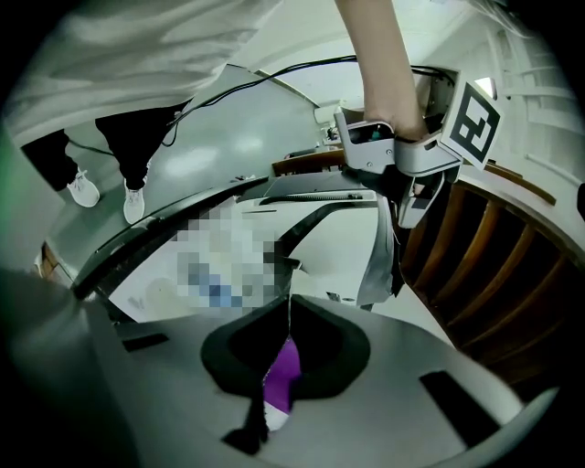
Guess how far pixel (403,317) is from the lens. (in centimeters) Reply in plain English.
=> Pixel (403,317) appears at a camera distance of 102.0 cm.
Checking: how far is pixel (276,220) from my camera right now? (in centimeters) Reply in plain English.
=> The camera is separated from pixel (276,220) by 58.2 cm.
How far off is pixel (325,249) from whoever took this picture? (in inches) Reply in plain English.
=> The camera sees pixel (325,249) at a depth of 18.1 in.
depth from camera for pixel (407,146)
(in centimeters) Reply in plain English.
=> The distance from the camera to pixel (407,146) is 8.9 cm.
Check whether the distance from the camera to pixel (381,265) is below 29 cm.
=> nope
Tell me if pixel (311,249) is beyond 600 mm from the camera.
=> nope
